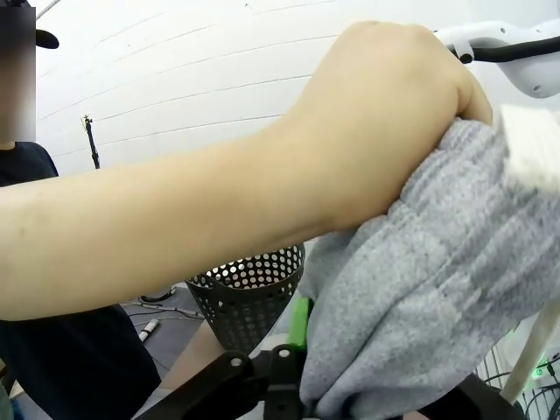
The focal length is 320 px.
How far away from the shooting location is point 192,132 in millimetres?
1853

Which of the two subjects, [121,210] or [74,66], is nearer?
[121,210]

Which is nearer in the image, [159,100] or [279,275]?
[279,275]

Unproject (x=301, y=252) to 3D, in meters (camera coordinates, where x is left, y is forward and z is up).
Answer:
(-0.044, 0.639, -0.078)

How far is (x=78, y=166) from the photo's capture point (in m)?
2.219

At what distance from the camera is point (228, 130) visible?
5.873 feet

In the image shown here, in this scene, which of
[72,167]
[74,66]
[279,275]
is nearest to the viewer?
[279,275]

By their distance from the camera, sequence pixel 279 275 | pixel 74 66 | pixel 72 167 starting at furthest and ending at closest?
pixel 72 167
pixel 74 66
pixel 279 275

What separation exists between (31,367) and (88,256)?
45.2cm

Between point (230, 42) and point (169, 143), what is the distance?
745 mm

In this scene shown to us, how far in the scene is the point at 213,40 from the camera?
1632 mm

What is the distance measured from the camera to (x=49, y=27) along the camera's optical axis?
1730 millimetres

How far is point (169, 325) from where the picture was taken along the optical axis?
78.31 inches

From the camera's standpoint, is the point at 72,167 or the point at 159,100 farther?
the point at 72,167

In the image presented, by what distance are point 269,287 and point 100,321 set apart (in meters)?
0.321

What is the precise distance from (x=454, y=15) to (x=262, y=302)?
1.677m

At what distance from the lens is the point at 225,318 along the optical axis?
21.53 inches

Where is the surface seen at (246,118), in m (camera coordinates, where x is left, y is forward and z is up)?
(0.190, 1.737, 0.543)

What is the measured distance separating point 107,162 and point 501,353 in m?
2.509

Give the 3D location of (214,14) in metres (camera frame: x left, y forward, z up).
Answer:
(0.379, 1.567, 1.166)

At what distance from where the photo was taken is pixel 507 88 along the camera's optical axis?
1.267 m

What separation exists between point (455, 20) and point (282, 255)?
1532mm

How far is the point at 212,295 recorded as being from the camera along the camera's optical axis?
20.48 inches
